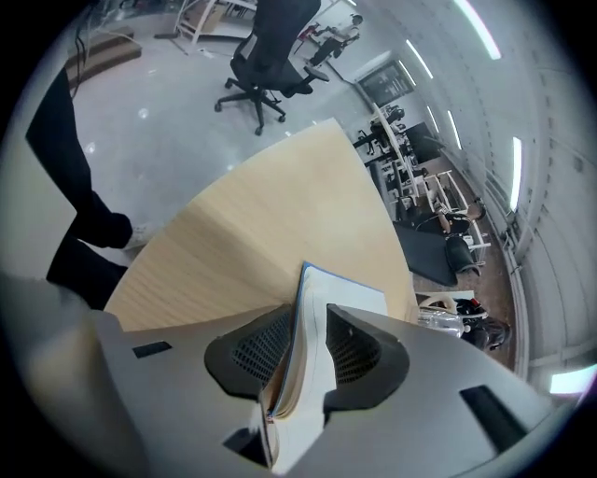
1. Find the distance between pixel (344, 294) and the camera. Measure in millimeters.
149 mm
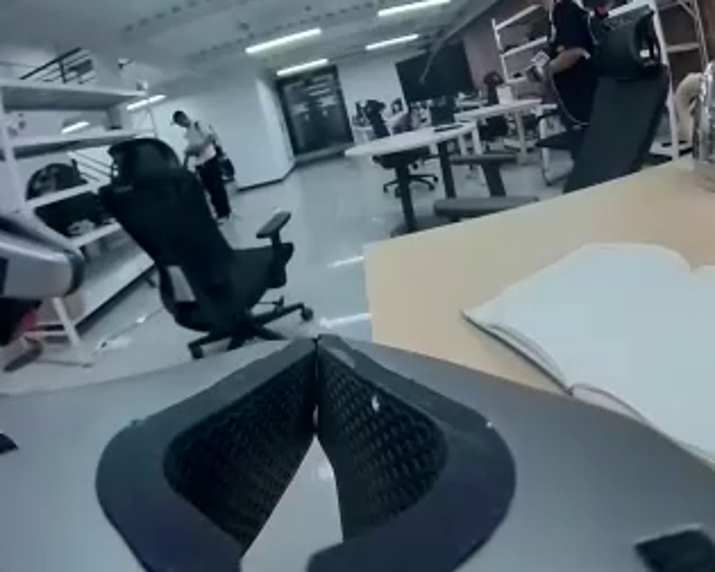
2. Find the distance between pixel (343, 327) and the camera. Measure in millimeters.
1763 mm
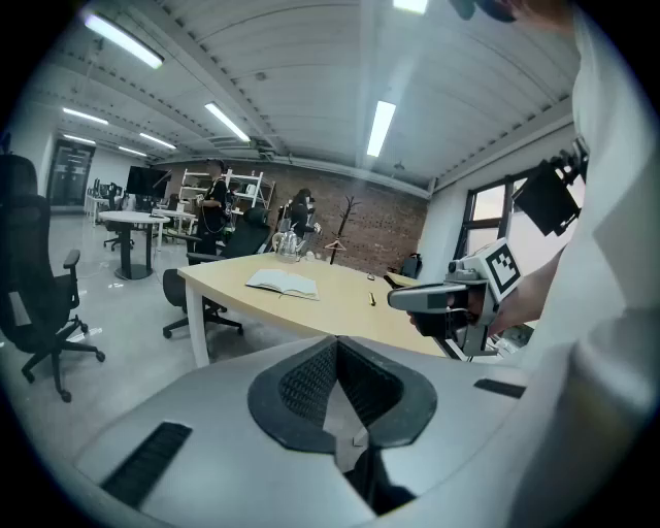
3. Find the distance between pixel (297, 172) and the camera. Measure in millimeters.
3595 mm
